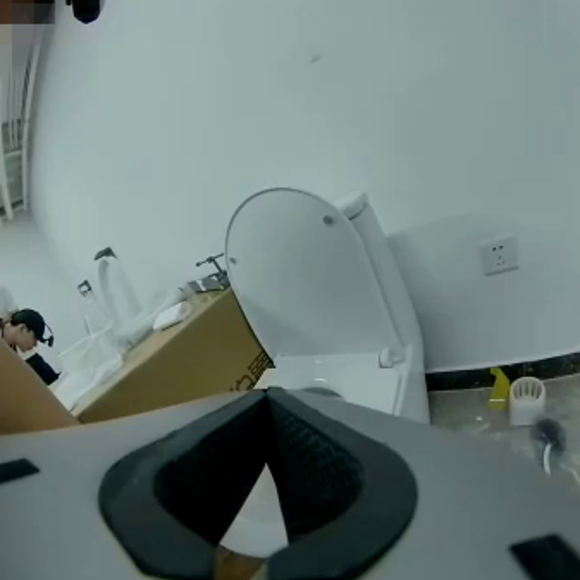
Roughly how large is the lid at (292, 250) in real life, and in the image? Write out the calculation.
Real size ≈ 38.1 cm
Endpoints: (271, 190), (330, 354)
Apparent size = √((330 − 271)² + (354 − 190)²) = 174 px
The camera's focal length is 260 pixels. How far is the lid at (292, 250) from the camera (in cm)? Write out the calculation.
Distance from the camera = focal length × real size ÷ apparent size = 260 × 38.1 ÷ 174 = 56.9 cm
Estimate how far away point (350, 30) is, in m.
0.447
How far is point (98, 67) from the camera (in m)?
0.925
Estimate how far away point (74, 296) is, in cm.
291.7
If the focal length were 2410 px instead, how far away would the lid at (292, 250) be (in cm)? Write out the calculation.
Distance from the camera = focal length × real size ÷ apparent size = 2410 × 38.1 ÷ 174 = 527.7 cm
